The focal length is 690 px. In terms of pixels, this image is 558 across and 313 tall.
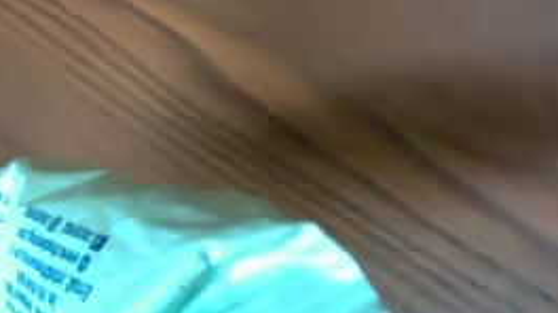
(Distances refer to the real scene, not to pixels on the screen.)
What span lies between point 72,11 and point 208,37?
61 millimetres

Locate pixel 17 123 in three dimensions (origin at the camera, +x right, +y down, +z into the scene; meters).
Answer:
(-0.102, -0.014, 0.258)

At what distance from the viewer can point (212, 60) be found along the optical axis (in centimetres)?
19.6

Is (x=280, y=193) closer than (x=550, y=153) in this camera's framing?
No

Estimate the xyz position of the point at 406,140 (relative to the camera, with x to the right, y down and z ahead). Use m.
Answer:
(0.028, -0.003, 0.165)

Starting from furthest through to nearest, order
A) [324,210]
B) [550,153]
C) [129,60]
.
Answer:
[129,60], [324,210], [550,153]

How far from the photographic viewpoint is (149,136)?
21.4 centimetres

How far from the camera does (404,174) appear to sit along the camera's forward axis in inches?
6.57

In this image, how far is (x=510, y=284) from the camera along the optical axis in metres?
0.156

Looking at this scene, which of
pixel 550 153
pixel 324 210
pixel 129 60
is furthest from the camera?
pixel 129 60

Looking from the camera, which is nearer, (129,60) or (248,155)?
(248,155)

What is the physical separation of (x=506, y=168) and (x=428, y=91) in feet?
0.075

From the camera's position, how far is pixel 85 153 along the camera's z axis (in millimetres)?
235

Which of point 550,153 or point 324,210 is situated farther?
point 324,210

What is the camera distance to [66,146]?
24.1 cm

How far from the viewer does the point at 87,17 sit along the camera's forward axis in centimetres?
22.4

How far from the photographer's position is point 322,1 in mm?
173

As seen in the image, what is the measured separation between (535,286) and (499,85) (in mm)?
42

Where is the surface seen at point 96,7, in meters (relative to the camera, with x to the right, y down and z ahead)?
(-0.059, -0.049, 0.221)

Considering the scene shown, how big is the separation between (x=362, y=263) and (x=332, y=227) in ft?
0.038

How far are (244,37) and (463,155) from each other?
0.065 m

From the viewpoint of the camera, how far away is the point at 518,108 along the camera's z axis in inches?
5.95
